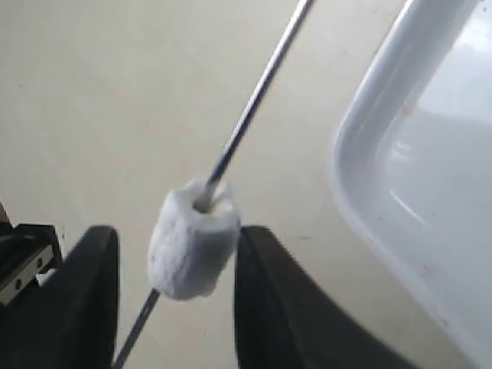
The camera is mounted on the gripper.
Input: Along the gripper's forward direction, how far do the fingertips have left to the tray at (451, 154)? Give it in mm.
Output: Approx. 80 mm
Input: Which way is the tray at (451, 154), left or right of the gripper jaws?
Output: Right
